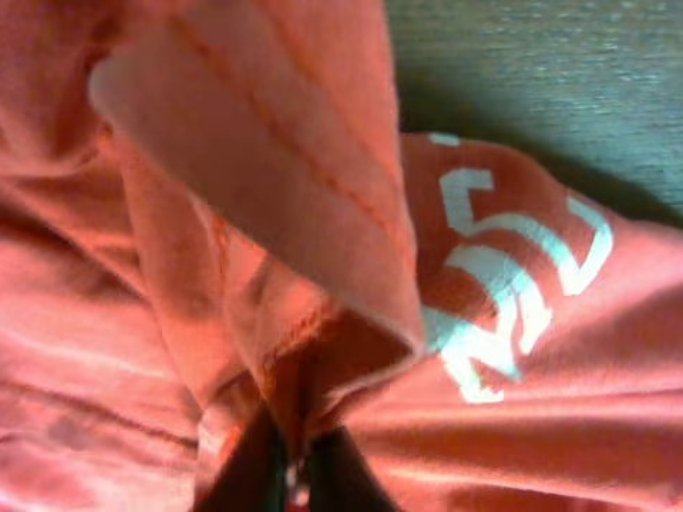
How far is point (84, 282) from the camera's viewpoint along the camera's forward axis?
4.58 inches

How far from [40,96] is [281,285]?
0.064 metres

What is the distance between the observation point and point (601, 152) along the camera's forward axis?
12.3 centimetres

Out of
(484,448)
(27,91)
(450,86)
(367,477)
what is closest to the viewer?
(367,477)

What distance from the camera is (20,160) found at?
3.80 inches

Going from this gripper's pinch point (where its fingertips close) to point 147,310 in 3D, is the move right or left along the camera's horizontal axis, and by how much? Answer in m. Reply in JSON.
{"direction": "left", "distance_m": 0.043}

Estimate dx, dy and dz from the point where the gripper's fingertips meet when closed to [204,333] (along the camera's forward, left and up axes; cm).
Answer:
(2.5, 2.7, 1.3)

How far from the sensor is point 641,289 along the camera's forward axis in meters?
0.132

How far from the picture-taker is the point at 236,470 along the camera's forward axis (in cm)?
6.3

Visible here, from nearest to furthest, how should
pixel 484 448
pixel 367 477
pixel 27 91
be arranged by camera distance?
pixel 367 477 < pixel 27 91 < pixel 484 448

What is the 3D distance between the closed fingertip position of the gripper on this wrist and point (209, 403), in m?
0.045

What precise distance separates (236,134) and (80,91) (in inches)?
1.39

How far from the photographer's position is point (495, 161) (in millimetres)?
116

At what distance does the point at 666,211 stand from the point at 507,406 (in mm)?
69

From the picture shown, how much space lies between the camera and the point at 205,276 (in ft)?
0.371

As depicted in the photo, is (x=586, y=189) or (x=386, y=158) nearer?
(x=386, y=158)

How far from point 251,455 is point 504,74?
0.098 m

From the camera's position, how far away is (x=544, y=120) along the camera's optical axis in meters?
0.117

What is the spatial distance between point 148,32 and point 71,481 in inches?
5.94

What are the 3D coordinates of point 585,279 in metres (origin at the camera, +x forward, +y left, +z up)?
(0.123, -0.062, -0.006)

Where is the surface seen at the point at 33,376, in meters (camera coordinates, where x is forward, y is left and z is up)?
(0.132, 0.094, -0.037)

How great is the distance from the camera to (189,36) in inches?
3.50

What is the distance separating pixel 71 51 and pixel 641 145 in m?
0.135

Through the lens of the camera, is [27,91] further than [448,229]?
No

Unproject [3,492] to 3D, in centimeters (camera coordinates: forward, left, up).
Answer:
(14.9, 11.8, -8.3)

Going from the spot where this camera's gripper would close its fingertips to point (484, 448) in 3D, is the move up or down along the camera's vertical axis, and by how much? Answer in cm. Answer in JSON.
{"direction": "down", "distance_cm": 2.6}
